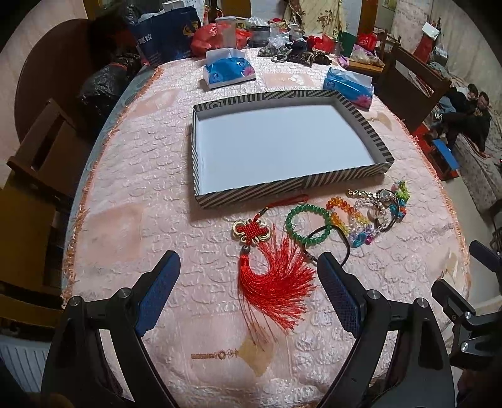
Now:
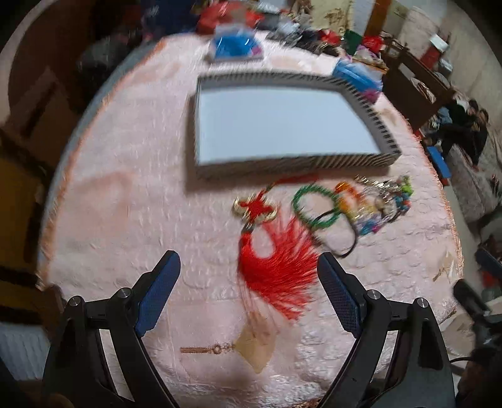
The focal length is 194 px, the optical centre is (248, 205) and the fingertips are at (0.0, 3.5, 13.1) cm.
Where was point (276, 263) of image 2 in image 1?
[271, 279]
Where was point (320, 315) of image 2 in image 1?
[314, 324]
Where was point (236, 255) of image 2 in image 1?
[236, 274]
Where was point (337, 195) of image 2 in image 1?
[329, 212]
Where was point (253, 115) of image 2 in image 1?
[248, 140]
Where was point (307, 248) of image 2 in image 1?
[301, 264]
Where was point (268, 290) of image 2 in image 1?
[265, 303]
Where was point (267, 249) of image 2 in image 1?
[263, 267]
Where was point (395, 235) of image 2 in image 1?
[391, 244]
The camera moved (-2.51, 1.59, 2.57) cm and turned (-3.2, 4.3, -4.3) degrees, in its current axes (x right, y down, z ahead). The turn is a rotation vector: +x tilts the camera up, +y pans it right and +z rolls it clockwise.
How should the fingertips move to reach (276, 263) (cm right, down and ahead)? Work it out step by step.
Match in image 1: (271, 279)
Lens distortion: small
Without the rotation = (271, 279) rotated by (3.2, -4.3, 4.3) degrees = (251, 267)
Shift in x = 251 - 276 = -25 px
Pixels from centre = 251 - 248 = 3 px
Depth = (focal length · move right - pixels from centre · move ahead) / shift = (194 · (-2.51) - 3 · 2.57) / (-25) = (-486.94 - 7.71) / (-25) = -494.65 / (-25) = 19.8 cm
Right of the camera ≈ 3.0 cm
Down from the camera ≈ 6.1 cm
From the fingertips = (right, down, depth) - fingertips = (3.0, 6.1, 19.8) - (0.0, 3.5, 13.1) = (3.0, 2.6, 6.7) cm
Between the fingers? no
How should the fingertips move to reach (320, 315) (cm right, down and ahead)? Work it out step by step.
Match in image 1: (314, 324)
Lens distortion: noticeable, but triangulation still works here
Without the rotation = (314, 324) rotated by (3.2, -4.3, 4.3) degrees = (288, 311)
Shift in x = 288 - 320 = -32 px
Pixels from centre = 288 - 248 = 40 px
Depth = (focal length · move right - pixels from centre · move ahead) / shift = (194 · (-2.51) - 40 · 2.57) / (-32) = (-486.94 - 102.8) / (-32) = -589.74 / (-32) = 18.4 cm
Right of the camera ≈ 8.2 cm
Down from the camera ≈ 12.5 cm
From the fingertips = (right, down, depth) - fingertips = (8.2, 12.5, 18.4) - (0.0, 3.5, 13.1) = (8.2, 9.0, 5.3) cm
Between the fingers? no
